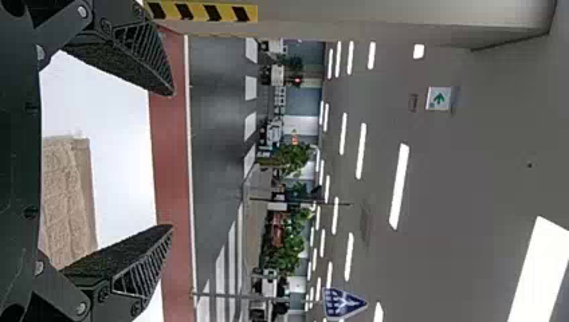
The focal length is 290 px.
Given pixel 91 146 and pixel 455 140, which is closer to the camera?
pixel 91 146

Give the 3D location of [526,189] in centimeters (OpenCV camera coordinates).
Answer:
(165.2, 20.5, 196.3)

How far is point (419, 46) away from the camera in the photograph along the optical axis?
3771 mm

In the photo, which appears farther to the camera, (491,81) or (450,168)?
(450,168)

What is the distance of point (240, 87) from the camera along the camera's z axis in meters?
6.007

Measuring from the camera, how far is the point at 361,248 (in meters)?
6.140

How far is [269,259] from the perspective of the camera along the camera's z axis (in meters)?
10.924

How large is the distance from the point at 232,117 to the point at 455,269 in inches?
161.03

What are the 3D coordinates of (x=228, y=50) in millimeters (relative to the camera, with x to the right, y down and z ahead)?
(-915, -1796, 4752)

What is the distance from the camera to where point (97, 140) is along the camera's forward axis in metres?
0.385

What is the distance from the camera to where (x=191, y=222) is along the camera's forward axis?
10.721 feet

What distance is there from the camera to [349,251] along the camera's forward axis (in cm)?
716.0

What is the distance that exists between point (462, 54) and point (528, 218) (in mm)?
1665

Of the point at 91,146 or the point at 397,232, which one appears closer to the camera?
the point at 91,146

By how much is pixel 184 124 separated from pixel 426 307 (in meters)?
3.353

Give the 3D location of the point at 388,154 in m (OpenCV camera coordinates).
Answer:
(1.718, -0.080, 4.806)

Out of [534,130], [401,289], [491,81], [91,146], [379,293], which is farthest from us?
[379,293]

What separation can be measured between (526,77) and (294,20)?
166.5 cm

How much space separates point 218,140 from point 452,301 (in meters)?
3.499

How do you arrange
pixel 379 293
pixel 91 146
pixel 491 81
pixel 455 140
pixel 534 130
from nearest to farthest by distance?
1. pixel 91 146
2. pixel 534 130
3. pixel 491 81
4. pixel 455 140
5. pixel 379 293

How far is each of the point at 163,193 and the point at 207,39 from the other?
204.8 cm

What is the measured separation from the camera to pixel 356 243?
6.601 meters

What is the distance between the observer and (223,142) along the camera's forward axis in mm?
4726
